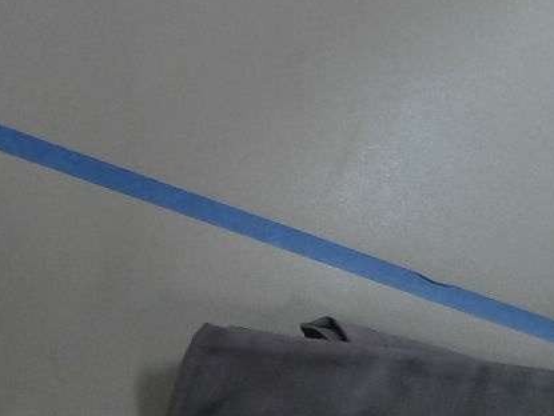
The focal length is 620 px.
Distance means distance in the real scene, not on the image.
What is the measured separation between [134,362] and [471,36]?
23.3 cm

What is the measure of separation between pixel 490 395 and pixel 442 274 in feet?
0.17

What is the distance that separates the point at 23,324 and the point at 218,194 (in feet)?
0.29

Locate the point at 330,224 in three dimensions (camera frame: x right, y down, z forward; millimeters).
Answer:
(22, 7, 261)

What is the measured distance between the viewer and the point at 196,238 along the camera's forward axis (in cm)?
24.1

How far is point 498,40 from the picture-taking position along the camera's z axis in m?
0.33

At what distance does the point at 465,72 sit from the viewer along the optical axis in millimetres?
316

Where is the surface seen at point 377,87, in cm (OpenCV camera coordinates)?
(4.6, -5.6, 29.4)

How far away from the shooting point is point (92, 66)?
251 millimetres

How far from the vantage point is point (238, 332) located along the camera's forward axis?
227 millimetres

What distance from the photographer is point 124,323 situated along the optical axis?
22.1 cm

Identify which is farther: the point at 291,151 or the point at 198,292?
the point at 291,151

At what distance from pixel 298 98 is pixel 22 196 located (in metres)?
0.12

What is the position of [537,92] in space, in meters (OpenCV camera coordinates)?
(0.132, -0.059, 0.327)

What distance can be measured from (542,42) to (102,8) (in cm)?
23.0

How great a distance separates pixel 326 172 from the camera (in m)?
0.27

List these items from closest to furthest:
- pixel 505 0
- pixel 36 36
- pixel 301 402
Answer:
pixel 301 402 → pixel 36 36 → pixel 505 0

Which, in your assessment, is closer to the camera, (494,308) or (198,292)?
(198,292)

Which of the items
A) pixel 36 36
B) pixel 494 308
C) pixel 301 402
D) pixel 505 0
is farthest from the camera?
pixel 505 0

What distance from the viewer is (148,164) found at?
0.24 m

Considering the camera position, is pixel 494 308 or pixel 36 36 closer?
pixel 36 36

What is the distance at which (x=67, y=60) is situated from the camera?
24.8 cm

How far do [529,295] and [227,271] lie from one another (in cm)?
13.7
